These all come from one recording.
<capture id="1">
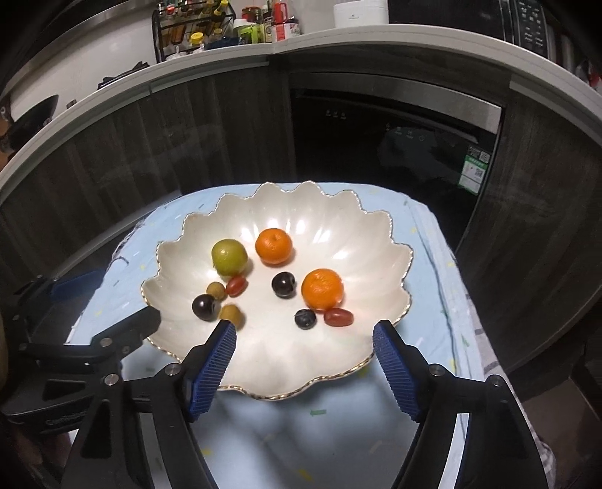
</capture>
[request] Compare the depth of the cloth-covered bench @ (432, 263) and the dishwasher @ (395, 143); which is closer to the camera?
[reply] cloth-covered bench
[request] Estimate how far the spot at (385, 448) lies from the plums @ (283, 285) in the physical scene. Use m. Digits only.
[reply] 0.197
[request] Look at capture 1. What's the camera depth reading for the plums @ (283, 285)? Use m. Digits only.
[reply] 0.250
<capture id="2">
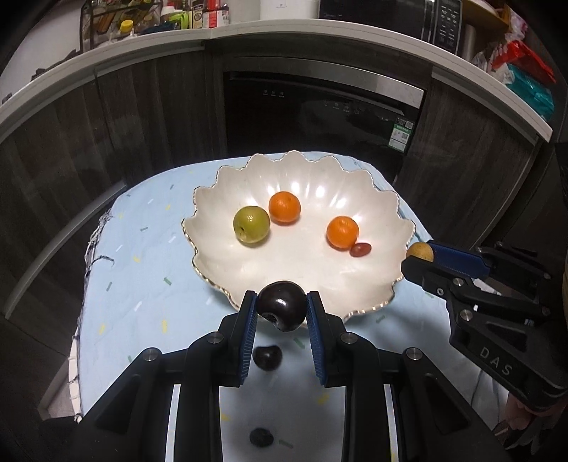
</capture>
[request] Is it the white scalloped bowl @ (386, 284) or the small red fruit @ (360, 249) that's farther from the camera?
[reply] small red fruit
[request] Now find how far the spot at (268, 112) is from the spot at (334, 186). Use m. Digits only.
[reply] 0.403
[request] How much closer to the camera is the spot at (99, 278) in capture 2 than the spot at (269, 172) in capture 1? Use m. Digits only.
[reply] 0.544
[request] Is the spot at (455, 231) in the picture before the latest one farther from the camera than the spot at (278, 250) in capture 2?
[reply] Yep
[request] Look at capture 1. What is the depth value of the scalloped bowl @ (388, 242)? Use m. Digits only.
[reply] 0.240
